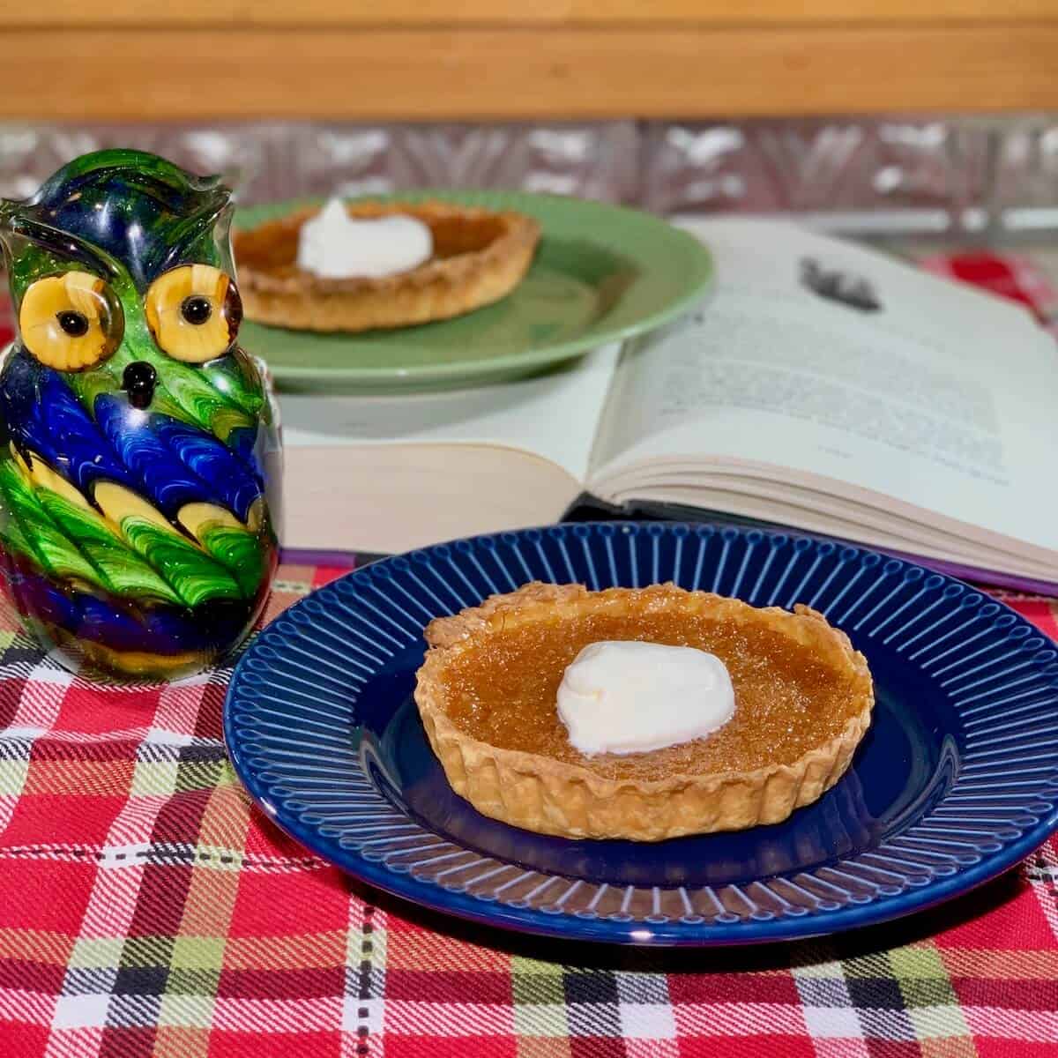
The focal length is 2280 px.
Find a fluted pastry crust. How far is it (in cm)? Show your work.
Location: (628, 799)
Opposite edges: (424, 723), (859, 739)
Span in pixels = √((859 − 424)² + (739 − 723)²) = 435 px
Real span ≈ 9.9 cm
Depth = focal length × real span ÷ span in pixels = 2280 × 9.9 ÷ 435 = 51.9 cm
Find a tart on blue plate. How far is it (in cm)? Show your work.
Location: (650, 786)
Opposite edges: (418, 707), (868, 719)
Span in pixels = √((868 − 418)² + (719 − 707)²) = 450 px
Real span ≈ 10.6 cm
Depth = focal length × real span ÷ span in pixels = 2280 × 10.6 ÷ 450 = 53.7 cm
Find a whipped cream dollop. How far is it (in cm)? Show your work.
Location: (641, 697)
Opposite edges: (559, 704), (732, 689)
Span in pixels = √((732 − 559)² + (704 − 689)²) = 174 px
Real span ≈ 4.0 cm
Depth = focal length × real span ÷ span in pixels = 2280 × 4.0 ÷ 174 = 52.4 cm
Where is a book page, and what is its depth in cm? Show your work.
Location: (470, 416)
Opposite edges: (282, 425), (603, 403)
Span in pixels = √((603 − 282)² + (425 − 403)²) = 322 px
Real span ≈ 10.4 cm
Depth = focal length × real span ÷ span in pixels = 2280 × 10.4 ÷ 322 = 73.6 cm
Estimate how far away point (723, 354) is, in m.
0.785
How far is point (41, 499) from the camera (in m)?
0.560
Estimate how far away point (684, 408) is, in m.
0.719
